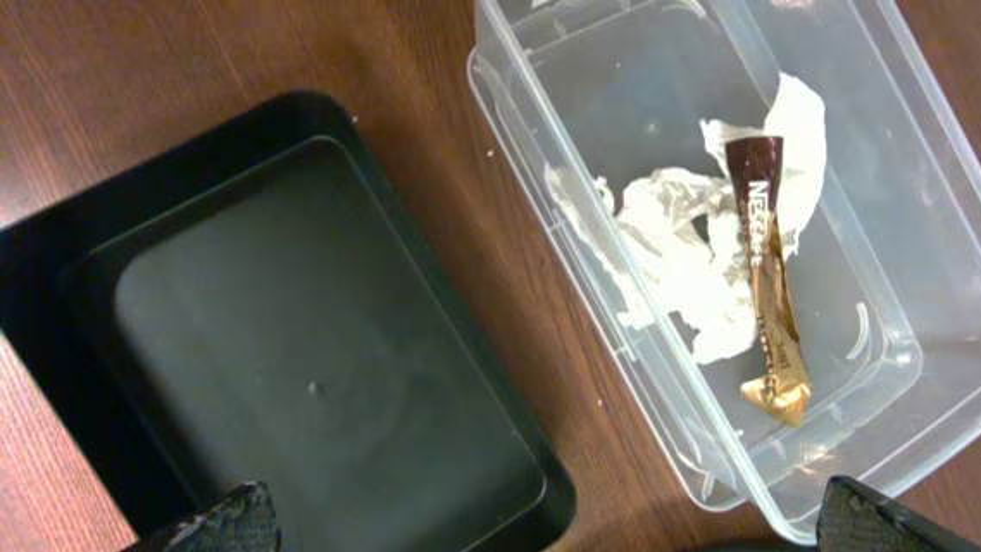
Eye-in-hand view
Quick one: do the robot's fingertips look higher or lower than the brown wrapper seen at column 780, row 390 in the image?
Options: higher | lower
lower
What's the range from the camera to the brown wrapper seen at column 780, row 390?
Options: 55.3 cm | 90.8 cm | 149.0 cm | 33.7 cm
33.7 cm
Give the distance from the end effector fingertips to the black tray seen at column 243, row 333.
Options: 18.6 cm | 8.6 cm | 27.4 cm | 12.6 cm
27.4 cm
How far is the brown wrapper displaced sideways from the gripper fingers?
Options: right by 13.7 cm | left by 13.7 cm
right by 13.7 cm
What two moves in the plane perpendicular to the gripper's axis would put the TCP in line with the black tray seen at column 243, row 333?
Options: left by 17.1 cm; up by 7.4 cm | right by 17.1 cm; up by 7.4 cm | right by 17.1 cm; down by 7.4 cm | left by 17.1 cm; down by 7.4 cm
left by 17.1 cm; down by 7.4 cm
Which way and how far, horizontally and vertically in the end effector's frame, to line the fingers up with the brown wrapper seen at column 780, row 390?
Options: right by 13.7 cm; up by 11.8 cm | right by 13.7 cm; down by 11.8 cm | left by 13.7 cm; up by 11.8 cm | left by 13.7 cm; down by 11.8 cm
right by 13.7 cm; down by 11.8 cm
